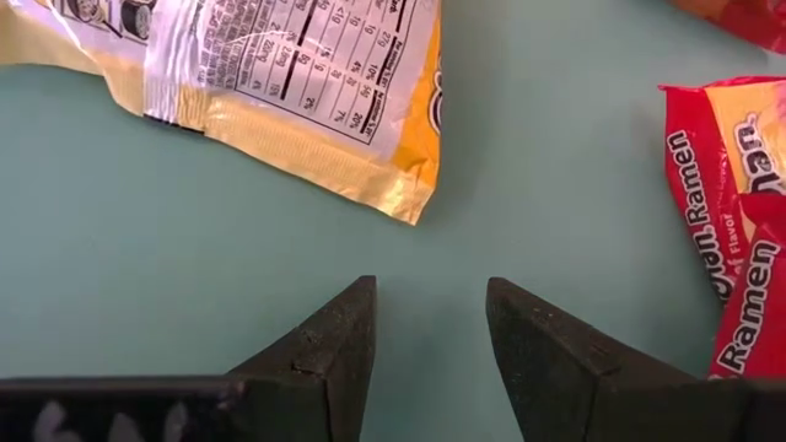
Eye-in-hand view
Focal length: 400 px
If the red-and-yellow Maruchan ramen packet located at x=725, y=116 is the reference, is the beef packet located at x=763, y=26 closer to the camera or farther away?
Farther

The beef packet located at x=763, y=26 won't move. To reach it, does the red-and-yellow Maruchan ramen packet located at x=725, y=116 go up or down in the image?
Up

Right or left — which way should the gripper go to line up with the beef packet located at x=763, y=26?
Right

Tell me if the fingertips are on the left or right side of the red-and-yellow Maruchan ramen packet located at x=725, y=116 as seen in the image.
Left

